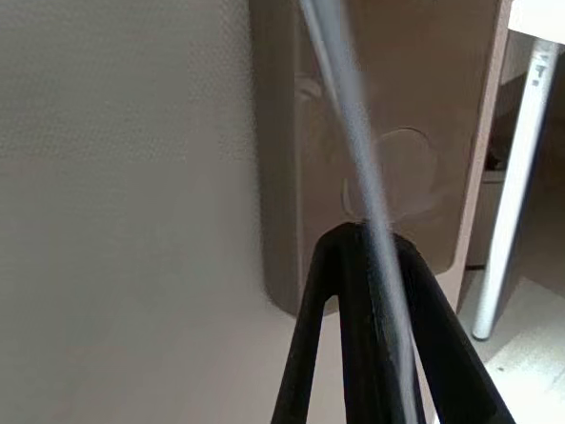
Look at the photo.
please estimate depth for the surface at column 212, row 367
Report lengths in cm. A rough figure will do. approx. 24 cm
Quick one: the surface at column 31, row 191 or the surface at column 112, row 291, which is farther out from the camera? the surface at column 112, row 291
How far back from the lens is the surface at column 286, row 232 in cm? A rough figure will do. approx. 21 cm
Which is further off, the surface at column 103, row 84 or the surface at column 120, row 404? the surface at column 120, row 404
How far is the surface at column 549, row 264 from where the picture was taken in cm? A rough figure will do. approx. 154 cm
